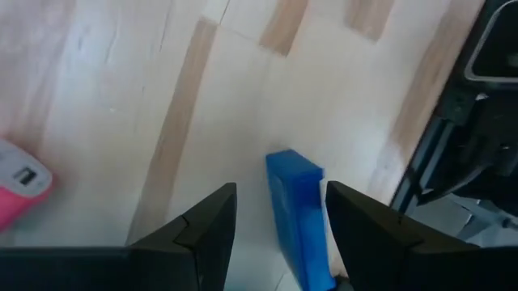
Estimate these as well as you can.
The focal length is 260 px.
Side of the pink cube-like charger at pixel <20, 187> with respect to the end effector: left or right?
It's left for the pink cube-like charger at pixel <20, 187>.
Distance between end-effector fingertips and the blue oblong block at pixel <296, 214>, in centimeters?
Distance is 1.0cm.
